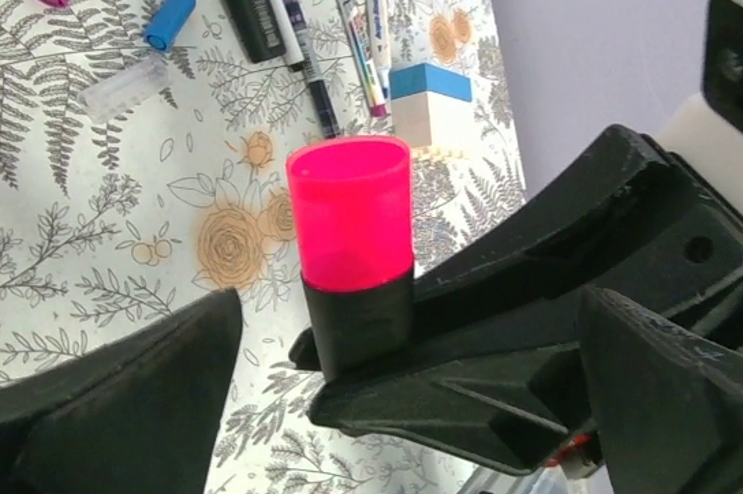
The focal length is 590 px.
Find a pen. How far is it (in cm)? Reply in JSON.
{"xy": [314, 79], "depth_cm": 34.9}
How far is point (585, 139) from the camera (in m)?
0.589
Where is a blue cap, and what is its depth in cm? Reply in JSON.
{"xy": [174, 11], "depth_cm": 27.0}
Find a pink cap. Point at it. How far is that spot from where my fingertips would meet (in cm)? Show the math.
Where the fingertips would meet: pixel (412, 302), depth ~ 14.9 cm
Pink cap: pixel (351, 187), depth ~ 11.9 cm
Forward = object depth - fingertip depth = 11.9 - 14.9 = -3.0 cm
Right of the fingertips ~ -1.2 cm
Down from the fingertips ~ -2.7 cm
Distance = sqrt(forward**2 + right**2 + down**2) = sqrt((-3.0)**2 + (-1.2)**2 + (-2.7)**2) = 4.2 cm
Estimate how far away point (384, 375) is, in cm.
15.8
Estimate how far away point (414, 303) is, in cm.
15.8
